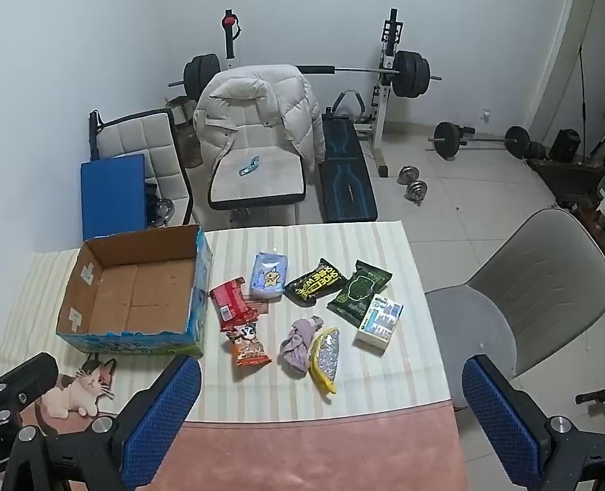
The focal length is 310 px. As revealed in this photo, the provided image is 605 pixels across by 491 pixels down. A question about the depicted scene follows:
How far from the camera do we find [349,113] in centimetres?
218.8

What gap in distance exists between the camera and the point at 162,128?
111.3 centimetres

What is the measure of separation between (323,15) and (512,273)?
6.274 ft

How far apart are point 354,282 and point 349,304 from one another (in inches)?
2.03

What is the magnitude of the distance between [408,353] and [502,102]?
2578mm

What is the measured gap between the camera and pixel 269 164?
4.747ft

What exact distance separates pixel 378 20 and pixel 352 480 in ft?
7.741

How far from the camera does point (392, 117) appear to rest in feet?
7.559

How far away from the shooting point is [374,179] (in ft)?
6.560

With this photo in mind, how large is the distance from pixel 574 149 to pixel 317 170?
2.614 meters

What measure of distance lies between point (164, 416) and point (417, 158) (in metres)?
2.383

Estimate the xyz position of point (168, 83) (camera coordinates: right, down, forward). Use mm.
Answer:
(-963, -1151, 1859)

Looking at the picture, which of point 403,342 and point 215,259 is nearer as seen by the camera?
point 403,342

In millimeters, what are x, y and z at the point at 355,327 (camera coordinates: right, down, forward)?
(106, 167, 615)

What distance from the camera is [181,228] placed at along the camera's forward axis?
653 mm

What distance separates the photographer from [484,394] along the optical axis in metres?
0.086

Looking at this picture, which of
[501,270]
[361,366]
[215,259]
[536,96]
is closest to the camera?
[361,366]

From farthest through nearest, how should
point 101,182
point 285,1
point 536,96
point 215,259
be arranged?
point 536,96
point 285,1
point 101,182
point 215,259

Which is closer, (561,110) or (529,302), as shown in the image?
(529,302)

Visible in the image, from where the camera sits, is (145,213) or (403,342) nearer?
(403,342)

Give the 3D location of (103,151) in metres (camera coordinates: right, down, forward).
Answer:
(-0.870, -0.418, 1.117)

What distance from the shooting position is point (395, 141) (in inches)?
90.71

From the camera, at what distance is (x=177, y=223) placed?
123.5cm
